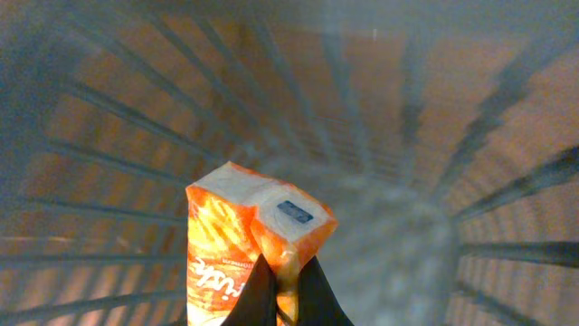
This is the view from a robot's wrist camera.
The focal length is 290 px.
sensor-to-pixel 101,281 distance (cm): 25.4
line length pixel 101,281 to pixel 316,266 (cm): 25.3
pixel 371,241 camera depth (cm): 31.7
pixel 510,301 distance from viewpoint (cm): 27.0
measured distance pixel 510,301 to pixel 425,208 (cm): 10.9
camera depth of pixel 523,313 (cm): 26.2
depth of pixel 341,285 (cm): 30.8
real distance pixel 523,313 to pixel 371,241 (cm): 14.4
